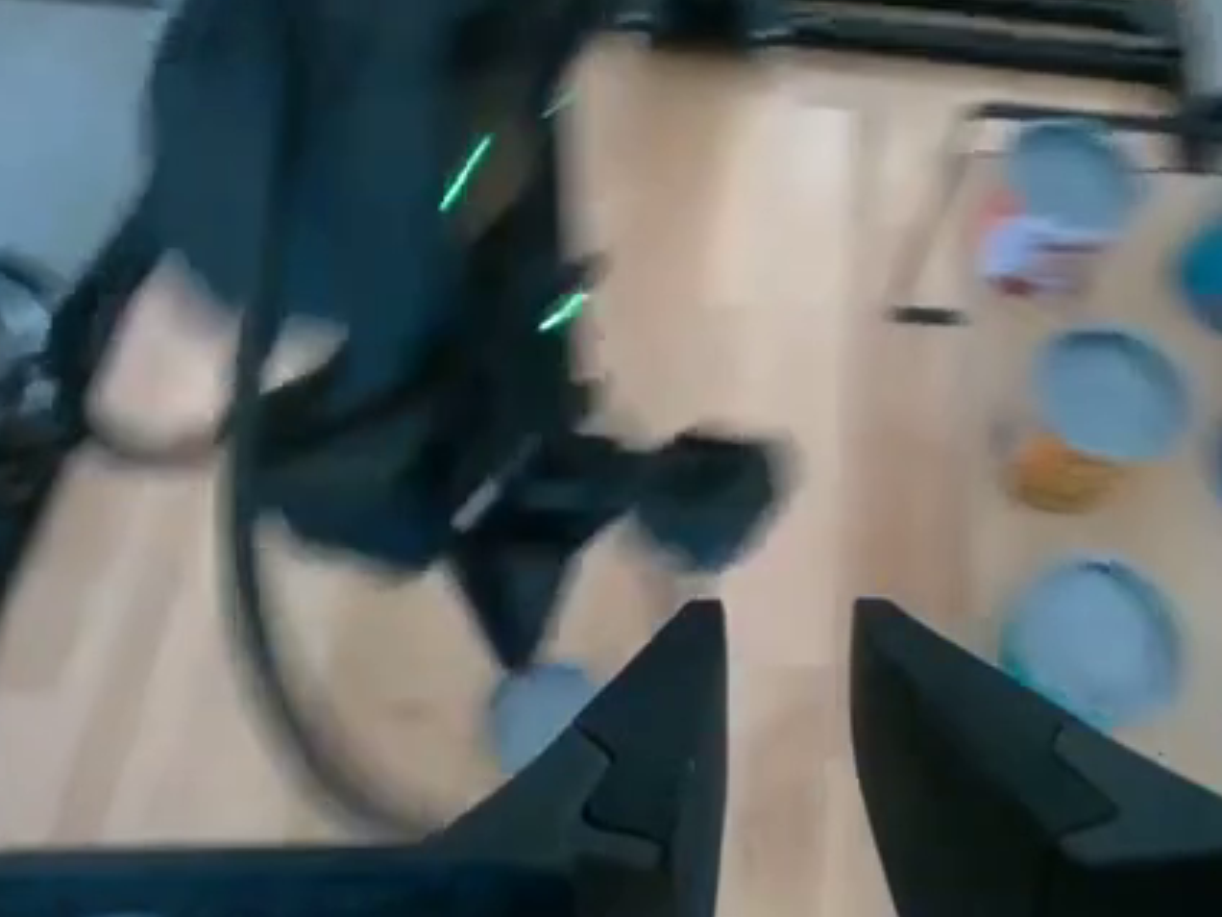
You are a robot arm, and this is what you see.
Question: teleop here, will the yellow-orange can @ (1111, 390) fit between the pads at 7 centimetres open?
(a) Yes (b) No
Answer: (a)

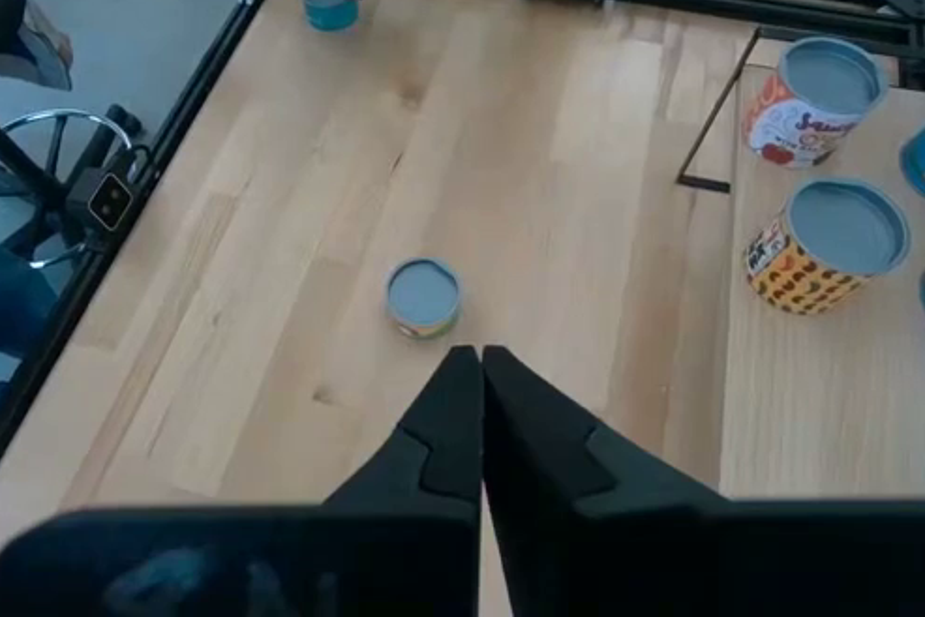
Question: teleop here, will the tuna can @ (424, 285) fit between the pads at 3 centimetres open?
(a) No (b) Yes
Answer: (a)

